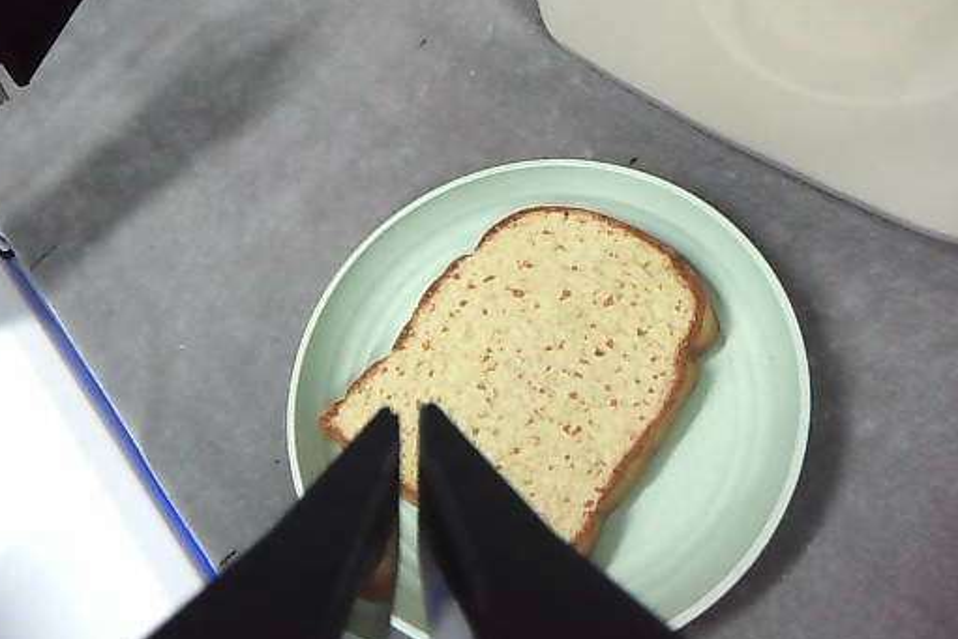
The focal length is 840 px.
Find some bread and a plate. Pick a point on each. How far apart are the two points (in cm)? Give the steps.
Bread: pixel (559, 338), depth: about 32.7 cm
Plate: pixel (700, 516), depth: about 30.0 cm
Gap across the image: about 7.4 cm
Depth gap = 32.7 - 30.0 = 2.7 cm
Distance = sqrt(gap across the image^2 + depth gap^2) = sqrt(7.4^2 + 2.7^2) = 7.9 cm
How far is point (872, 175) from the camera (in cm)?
30.1
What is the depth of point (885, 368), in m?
0.306
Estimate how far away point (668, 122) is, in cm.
39.1
